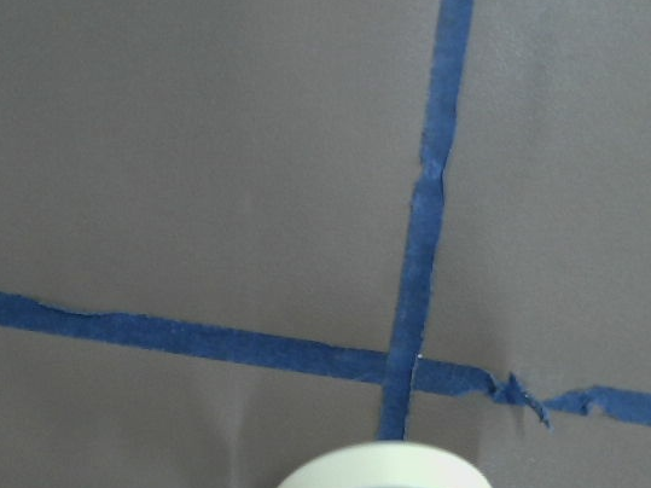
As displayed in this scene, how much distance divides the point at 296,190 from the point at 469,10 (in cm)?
7.6

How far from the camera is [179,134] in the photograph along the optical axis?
169 millimetres

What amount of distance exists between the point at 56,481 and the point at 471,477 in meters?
0.121

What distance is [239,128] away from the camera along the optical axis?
16.9cm

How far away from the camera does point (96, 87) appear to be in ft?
0.552

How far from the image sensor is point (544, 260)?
0.559 feet

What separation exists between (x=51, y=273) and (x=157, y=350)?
0.038 m

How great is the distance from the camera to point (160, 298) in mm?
168

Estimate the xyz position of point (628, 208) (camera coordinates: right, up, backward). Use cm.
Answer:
(9.4, 1.1, -17.1)

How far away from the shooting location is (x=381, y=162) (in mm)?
170

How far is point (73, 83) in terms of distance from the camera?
16.8cm

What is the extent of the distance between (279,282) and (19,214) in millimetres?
78

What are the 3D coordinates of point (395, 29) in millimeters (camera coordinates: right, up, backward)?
(21, 64, -170)

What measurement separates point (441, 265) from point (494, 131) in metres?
0.044

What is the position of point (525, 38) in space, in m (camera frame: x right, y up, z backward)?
(0.061, 0.063, -0.171)

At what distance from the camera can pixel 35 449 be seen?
16.7 centimetres

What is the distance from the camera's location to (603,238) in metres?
0.171

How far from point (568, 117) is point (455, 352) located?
0.261 ft
